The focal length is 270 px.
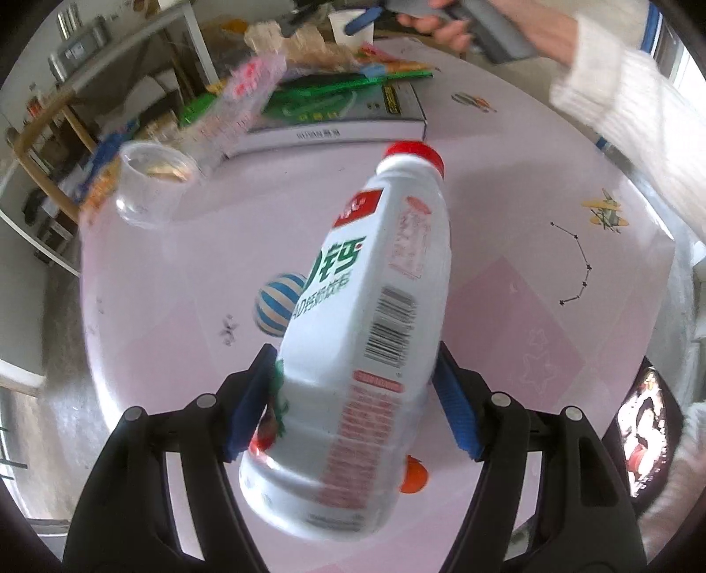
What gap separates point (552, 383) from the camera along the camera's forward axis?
122 millimetres

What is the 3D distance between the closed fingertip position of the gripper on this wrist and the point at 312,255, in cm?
6.8

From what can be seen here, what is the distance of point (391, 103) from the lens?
0.677 ft

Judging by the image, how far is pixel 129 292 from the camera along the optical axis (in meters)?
0.167

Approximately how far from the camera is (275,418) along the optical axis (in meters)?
0.079

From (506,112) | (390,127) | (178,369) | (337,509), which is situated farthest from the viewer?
(506,112)

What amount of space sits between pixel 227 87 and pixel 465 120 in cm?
24.6

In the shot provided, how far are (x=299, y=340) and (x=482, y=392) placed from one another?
0.065m

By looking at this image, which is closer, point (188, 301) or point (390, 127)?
point (188, 301)

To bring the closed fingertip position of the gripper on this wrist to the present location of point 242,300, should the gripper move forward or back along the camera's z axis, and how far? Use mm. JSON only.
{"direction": "forward", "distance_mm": 25}

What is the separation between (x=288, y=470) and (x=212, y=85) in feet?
1.445

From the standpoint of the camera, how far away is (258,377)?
0.288 ft

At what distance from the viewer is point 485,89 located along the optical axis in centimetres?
27.3

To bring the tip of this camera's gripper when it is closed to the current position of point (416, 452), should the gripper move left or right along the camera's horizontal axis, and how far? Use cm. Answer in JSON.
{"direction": "right", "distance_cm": 3.2}

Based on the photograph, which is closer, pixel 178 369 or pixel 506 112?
pixel 178 369

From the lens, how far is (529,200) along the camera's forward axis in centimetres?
18.3

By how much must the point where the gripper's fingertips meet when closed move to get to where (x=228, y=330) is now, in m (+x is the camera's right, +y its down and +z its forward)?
(-0.074, -0.006, 0.018)

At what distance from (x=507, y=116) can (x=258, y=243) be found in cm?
30.9

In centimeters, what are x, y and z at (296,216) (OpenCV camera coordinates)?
(-4.0, -4.6, 18.2)

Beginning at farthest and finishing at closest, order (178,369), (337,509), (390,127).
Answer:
(390,127) > (178,369) > (337,509)

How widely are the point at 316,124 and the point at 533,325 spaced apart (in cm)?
21.9

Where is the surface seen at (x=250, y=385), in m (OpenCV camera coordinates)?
(-0.035, 0.035, 0.082)

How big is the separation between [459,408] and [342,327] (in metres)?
0.047

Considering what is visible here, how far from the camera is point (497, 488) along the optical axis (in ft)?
0.139

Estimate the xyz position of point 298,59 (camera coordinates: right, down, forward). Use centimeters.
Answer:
(-5.4, -22.2, 19.7)

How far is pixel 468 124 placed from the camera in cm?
23.0

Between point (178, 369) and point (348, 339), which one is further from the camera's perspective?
point (178, 369)
